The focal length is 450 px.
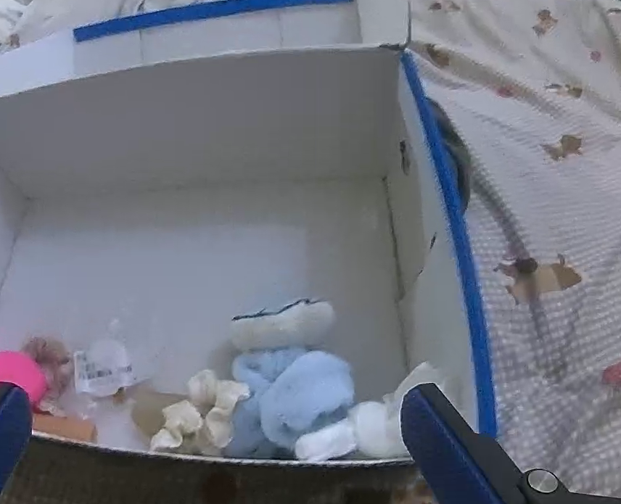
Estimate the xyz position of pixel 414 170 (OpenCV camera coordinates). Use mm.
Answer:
(69, -52, 283)

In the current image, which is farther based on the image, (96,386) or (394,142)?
(394,142)

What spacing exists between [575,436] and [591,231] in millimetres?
209

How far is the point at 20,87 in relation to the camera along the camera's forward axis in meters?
0.350

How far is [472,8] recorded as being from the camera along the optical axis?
0.703m

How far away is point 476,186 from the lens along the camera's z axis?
0.393m

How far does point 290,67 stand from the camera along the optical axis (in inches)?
10.60

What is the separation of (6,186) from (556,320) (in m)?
0.469

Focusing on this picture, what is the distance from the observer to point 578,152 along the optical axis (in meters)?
0.434

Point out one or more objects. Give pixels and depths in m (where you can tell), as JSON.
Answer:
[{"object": "cream scrunchie", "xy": [202, 412], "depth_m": 0.236}, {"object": "clear plastic packet", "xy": [108, 365]}, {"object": "light blue plush", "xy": [289, 390], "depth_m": 0.207}, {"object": "rumpled bear-print duvet", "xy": [587, 122], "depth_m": 0.481}, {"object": "pink heart-shaped soft toy", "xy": [14, 372], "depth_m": 0.235}]

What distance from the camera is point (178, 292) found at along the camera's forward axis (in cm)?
30.9

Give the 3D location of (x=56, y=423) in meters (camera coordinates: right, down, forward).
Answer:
(-0.158, 0.112, 0.236)

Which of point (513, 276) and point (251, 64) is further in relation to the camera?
point (513, 276)

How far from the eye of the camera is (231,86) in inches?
10.98

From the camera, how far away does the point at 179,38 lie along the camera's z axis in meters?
0.458

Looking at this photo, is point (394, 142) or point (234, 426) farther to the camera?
point (394, 142)

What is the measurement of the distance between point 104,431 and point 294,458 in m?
0.134

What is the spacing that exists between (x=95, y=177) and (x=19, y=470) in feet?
0.803
